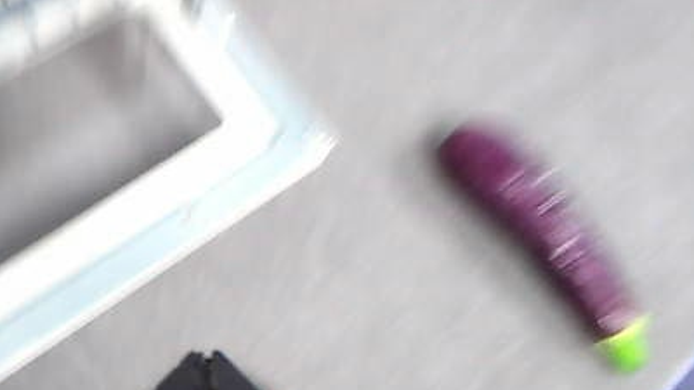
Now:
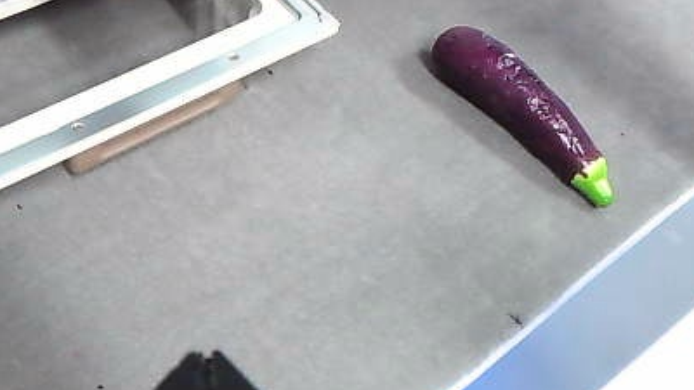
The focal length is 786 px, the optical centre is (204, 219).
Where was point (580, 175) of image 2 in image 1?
[611, 339]
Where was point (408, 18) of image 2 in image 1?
[409, 91]
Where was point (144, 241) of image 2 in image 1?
out of view
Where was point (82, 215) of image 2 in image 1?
out of view
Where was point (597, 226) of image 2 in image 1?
out of view
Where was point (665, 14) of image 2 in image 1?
out of view
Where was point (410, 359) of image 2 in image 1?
out of view
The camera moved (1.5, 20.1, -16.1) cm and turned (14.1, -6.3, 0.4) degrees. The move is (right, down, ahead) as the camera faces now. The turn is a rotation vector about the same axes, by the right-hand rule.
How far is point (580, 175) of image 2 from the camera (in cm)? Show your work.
In image 1: (611, 339)
Lens distortion: small
Without the rotation = (611, 339) rotated by (-14.1, 6.3, -0.4) degrees = (766, 562)
Disparity in y = 562 - 175 = 387 px
Pixels from centre = 562 - 219 = 343 px
Depth = (focal length · move down - pixels from centre · move ahead) / disparity = (786 · 20.1 - 343 · (-16.1)) / 387 = (15798.6 - (-5522.3)) / 387 = 21320.9 / 387 = 55.1 cm
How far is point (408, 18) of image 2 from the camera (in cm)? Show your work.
In image 1: (409, 91)
Lens distortion: small
Without the rotation = (409, 91) rotated by (-14.1, 6.3, -0.4) degrees = (502, 283)
Disparity in y = 283 - 18 = 265 px
Pixels from centre = 283 - 219 = 64 px
Depth = (focal length · move down - pixels from centre · move ahead) / disparity = (786 · 20.1 - 64 · (-16.1)) / 265 = (15798.6 - (-1030.4)) / 265 = 16829 / 265 = 63.5 cm
